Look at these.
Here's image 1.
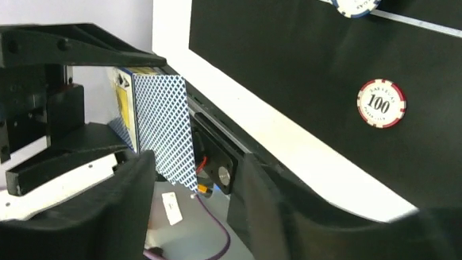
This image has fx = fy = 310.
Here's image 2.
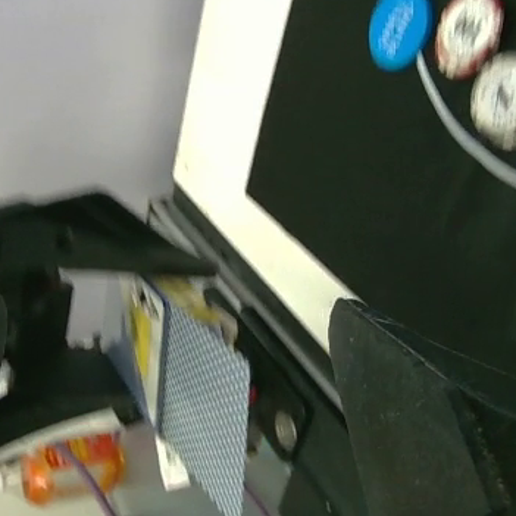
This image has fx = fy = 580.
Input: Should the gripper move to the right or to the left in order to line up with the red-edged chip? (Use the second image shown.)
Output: right
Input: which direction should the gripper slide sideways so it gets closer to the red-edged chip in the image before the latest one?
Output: right
